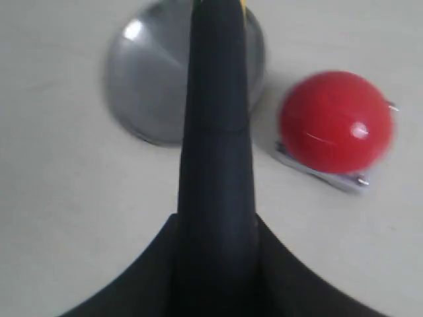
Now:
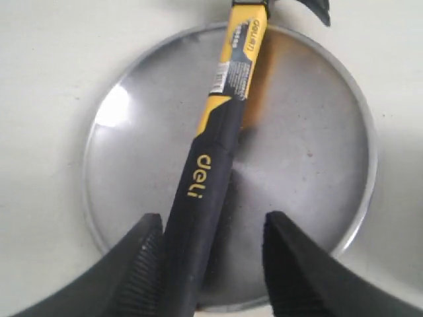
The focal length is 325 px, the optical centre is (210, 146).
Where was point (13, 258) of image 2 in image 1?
[69, 112]
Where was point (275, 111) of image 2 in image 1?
hidden
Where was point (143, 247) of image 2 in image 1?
on the gripper
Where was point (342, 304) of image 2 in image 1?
on the gripper
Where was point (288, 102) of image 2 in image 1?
hidden
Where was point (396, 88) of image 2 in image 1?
[303, 52]
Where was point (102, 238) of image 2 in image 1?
[120, 107]
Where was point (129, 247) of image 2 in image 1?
on the gripper
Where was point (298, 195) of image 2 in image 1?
hidden
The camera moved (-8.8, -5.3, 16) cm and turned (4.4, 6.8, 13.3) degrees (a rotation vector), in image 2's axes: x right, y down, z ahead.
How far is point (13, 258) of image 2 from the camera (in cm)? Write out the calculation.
In image 1: (69, 112)
Lens distortion: small
Corrected for the turn = (69, 112) rotated by (-4.4, -6.8, -13.3) degrees = (20, 176)
Disparity in y = 176 − 258 = -82 px
Pixels from centre = 176 − 146 = 30 px
Depth = (focal length × move down − pixels from centre × move ahead) ÷ disparity = (325 × (-5.3) − 30 × 16) ÷ (-82) = (-1722.5 − 480) ÷ (-82) = -2202.5 ÷ (-82) = 26.9 cm
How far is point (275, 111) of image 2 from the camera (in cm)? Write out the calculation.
In image 1: hidden, so can't triangulate
Depth ≈ 23.3 cm
